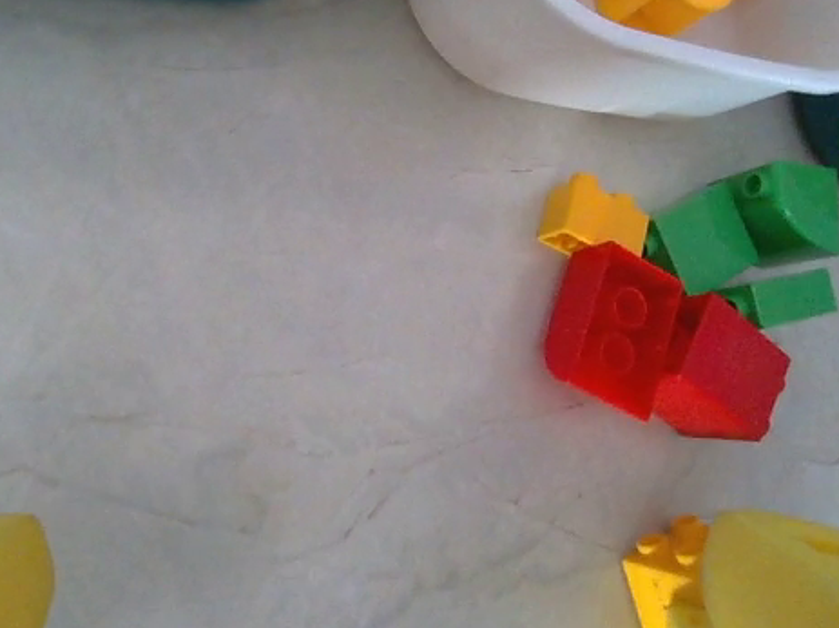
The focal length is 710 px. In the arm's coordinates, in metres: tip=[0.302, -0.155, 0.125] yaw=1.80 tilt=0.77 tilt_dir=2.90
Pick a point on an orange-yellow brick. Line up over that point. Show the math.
Orange-yellow brick: pixel (584, 216)
Where the gripper would land: (212, 493)
Offset right in the image ≈ 0.111 m
Offset up in the image ≈ 0.084 m
Image right, in the arm's axes = (cos(yaw), sin(yaw)) = (cos(1.80), sin(1.80)) = (-0.227, 0.974)
Image up, in the arm's axes = (-sin(yaw), cos(yaw)) = (-0.974, -0.227)
Move = offset right × image right + offset up × image up = 0.111 × (-0.227, 0.974) + 0.084 × (-0.974, -0.227) = (-0.107, 0.089) m
Goal = tip + move = (0.302, -0.155) + (-0.107, 0.089) = (0.195, -0.066) m
Distance to move = √((-0.107)² + 0.089²) = 0.139 m
Lined up to begin with (within 0.02 m)? 0.139 ≥ 0.02, so no
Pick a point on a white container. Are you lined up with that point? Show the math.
White container: pixel (818, 22)
Where the gripper would land: (212, 493)
Offset right in the image ≈ 0.188 m
Offset up in the image ≈ 0.152 m
Image right, in the arm's axes = (cos(yaw), sin(yaw)) = (cos(1.80), sin(1.80)) = (-0.227, 0.974)
Image up, in the arm's axes = (-sin(yaw), cos(yaw)) = (-0.974, -0.227)
Move = offset right × image right + offset up × image up = 0.188 × (-0.227, 0.974) + 0.152 × (-0.974, -0.227) = (-0.191, 0.149) m
Goal = tip + move = (0.302, -0.155) + (-0.191, 0.149) = (0.111, -0.006) m
Distance to move = √((-0.191)² + 0.149²) = 0.242 m
Lined up (within 0.02 m)? 0.242 ≥ 0.02, so no
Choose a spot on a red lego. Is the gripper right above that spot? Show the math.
Red lego: pixel (611, 321)
Where the gripper would land: (212, 493)
Offset right in the image ≈ 0.114 m
Offset up in the image ≈ 0.048 m
Image right, in the arm's axes = (cos(yaw), sin(yaw)) = (cos(1.80), sin(1.80)) = (-0.227, 0.974)
Image up, in the arm's axes = (-sin(yaw), cos(yaw)) = (-0.974, -0.227)
Move = offset right × image right + offset up × image up = 0.114 × (-0.227, 0.974) + 0.048 × (-0.974, -0.227) = (-0.073, 0.100) m
Goal = tip + move = (0.302, -0.155) + (-0.073, 0.100) = (0.229, -0.055) m
Distance to move = √((-0.073)² + 0.100²) = 0.124 m
Lined up (within 0.02 m)? 0.124 ≥ 0.02, so no
